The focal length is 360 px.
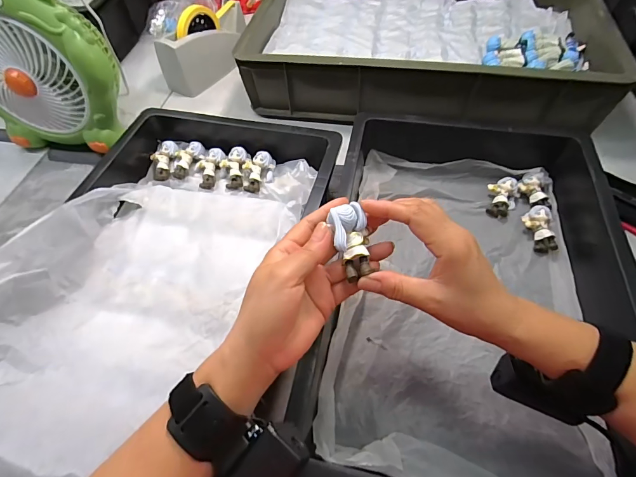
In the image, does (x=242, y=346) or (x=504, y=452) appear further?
(x=504, y=452)

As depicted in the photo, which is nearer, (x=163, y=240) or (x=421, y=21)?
(x=163, y=240)

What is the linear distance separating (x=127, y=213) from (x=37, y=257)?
5.04 inches

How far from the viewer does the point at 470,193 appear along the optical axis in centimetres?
52.3

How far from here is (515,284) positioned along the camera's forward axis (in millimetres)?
445

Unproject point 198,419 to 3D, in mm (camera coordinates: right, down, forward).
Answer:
(-75, 113, 233)

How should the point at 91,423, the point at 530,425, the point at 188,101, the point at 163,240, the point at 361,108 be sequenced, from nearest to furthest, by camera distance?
the point at 91,423
the point at 530,425
the point at 163,240
the point at 361,108
the point at 188,101

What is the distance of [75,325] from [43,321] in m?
0.029

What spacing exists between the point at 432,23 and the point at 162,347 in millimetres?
697

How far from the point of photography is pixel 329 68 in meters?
0.543

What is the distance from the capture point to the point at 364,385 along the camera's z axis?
1.255 feet

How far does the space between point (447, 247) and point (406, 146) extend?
38.2 cm

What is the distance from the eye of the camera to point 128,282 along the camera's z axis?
0.420 meters

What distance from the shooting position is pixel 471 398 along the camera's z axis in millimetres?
380

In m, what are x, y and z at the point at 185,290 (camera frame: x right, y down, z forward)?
(-0.149, 0.057, 0.408)

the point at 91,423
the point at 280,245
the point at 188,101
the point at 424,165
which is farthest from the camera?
the point at 188,101

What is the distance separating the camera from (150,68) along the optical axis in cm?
71.7

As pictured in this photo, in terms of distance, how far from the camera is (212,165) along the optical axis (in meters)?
0.510

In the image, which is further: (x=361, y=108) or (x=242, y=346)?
(x=361, y=108)

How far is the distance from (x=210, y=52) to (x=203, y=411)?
0.650m

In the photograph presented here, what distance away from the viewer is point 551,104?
20.71 inches

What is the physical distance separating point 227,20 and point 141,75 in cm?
20.2

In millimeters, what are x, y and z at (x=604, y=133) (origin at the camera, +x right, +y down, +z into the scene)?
(455, -168, 565)
